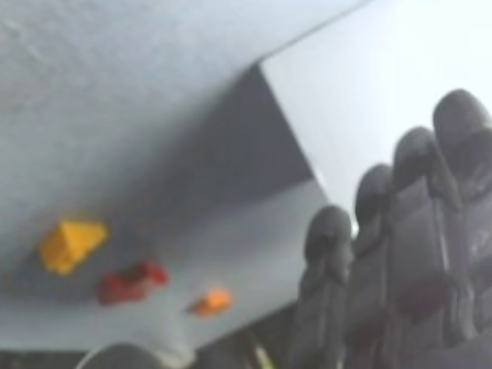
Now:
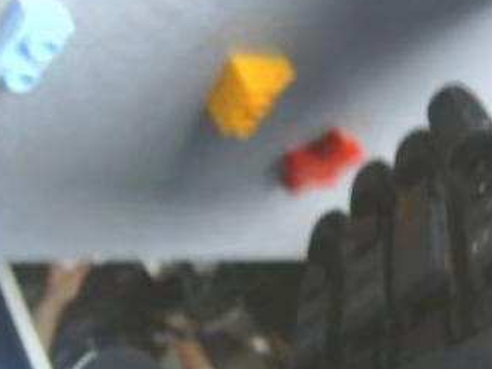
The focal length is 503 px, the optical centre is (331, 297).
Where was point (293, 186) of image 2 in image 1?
[106, 300]
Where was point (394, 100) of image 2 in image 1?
[194, 248]
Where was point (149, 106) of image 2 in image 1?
out of view
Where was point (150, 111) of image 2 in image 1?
out of view
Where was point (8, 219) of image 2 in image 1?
out of view
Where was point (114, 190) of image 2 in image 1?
out of view
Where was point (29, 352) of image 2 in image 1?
out of view
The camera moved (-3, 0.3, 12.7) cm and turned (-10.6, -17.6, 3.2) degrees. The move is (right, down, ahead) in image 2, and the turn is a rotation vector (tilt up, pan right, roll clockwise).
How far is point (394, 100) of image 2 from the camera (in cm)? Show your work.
In image 1: (194, 248)
Lens distortion: small
With the camera's turn undone = (194, 248) rotated by (10.6, 17.6, -3.2) degrees = (345, 158)
Shift in y = 158 - 100 = 58 px
Pixels from centre = 158 - 297 = -139 px
Depth = (focal length · move down - pixels from centre · move ahead) / shift = (503 · 0.3 - (-139) · 12.7) / 58 = (150.9 - (-1765.3)) / 58 = 1916.2 / 58 = 33.0 cm
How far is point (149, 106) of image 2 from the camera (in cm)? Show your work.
In image 1: out of view, so can't triangulate
Depth ≈ 23.1 cm
